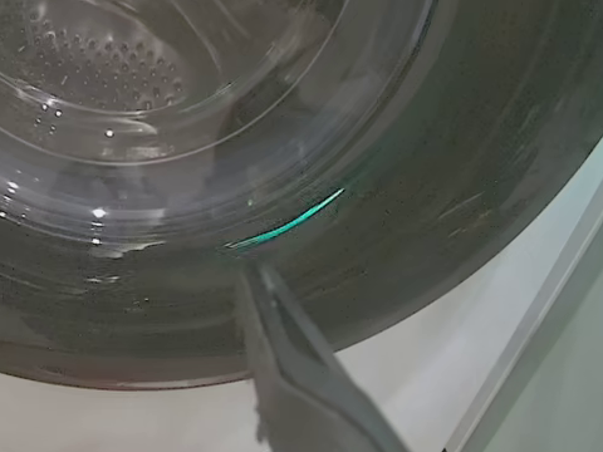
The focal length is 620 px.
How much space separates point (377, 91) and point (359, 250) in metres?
0.090

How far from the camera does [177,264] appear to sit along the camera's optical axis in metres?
0.368

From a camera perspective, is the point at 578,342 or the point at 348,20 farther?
the point at 578,342

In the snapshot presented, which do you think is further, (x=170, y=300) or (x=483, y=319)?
(x=483, y=319)

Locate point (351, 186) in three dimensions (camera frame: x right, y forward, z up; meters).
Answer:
(0.026, 0.366, 0.022)

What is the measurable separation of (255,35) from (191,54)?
3.8 cm

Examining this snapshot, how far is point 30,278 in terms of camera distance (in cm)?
34.3

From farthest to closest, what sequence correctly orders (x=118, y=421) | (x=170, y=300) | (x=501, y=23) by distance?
1. (x=118, y=421)
2. (x=170, y=300)
3. (x=501, y=23)

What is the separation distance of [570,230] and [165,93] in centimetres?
27.9

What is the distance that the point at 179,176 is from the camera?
381 mm

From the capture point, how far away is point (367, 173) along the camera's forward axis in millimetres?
363

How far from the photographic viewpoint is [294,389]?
8.8 cm

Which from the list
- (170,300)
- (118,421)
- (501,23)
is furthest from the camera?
(118,421)

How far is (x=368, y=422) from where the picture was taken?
8.3 cm

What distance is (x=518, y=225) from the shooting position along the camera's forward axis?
0.373 meters

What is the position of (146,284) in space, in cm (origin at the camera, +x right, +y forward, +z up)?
(-9.2, 36.6, -3.5)

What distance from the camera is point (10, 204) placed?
13.65 inches

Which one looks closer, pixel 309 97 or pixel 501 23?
pixel 501 23

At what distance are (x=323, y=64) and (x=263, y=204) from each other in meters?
0.086

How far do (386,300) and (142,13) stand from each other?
218 millimetres

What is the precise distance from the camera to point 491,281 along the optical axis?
0.468 meters

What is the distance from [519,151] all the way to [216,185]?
0.532 ft

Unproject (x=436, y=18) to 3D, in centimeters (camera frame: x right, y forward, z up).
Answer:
(6.3, 32.4, 10.1)
